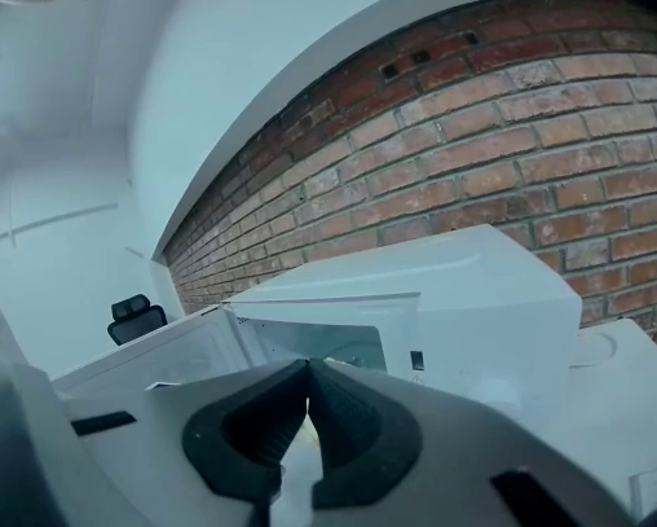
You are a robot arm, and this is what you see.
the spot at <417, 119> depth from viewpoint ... 330 mm
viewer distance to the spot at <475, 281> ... 118 mm
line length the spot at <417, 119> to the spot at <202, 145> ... 618 mm
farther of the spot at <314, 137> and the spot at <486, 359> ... The spot at <314, 137>
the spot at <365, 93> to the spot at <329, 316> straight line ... 474 mm
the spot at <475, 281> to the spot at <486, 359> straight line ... 51 mm
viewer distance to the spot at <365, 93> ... 361 mm
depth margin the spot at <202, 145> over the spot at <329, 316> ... 317 mm
